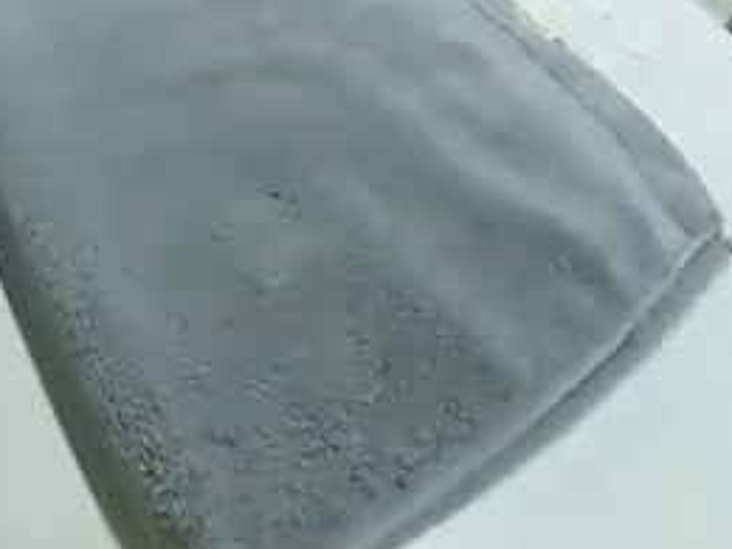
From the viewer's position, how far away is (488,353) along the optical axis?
19.1cm

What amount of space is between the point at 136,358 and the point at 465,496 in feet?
0.324

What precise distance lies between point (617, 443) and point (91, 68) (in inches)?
9.37

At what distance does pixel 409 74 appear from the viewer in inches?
10.90

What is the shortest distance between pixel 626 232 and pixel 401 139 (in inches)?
4.82

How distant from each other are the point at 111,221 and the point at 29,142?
0.149 feet

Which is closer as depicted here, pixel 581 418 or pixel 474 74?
pixel 581 418

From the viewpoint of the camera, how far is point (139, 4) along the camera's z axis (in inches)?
9.47

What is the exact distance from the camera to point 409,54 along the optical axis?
0.953 feet

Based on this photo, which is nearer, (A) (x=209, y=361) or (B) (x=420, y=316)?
(A) (x=209, y=361)

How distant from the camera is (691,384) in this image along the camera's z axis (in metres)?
0.230

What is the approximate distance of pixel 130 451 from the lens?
0.131 m

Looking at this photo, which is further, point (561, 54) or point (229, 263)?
point (561, 54)

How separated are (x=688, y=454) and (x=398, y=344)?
0.134 metres

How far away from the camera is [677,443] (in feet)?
0.678

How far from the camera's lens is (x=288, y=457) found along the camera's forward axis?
0.474 ft

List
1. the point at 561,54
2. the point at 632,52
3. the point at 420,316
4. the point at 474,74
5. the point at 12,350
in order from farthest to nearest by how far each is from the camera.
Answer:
the point at 632,52, the point at 561,54, the point at 474,74, the point at 420,316, the point at 12,350

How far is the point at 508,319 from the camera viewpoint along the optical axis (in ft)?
0.667

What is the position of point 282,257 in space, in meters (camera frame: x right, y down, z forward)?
(-0.025, -0.005, 0.180)

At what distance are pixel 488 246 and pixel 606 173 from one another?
12.3 cm

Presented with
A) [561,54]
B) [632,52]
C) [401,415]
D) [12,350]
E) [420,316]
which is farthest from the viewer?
[632,52]

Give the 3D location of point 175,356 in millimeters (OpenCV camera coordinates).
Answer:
(-49, 21, 149)

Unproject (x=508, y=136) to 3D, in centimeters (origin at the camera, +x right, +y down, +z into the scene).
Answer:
(7.1, -6.5, 27.8)
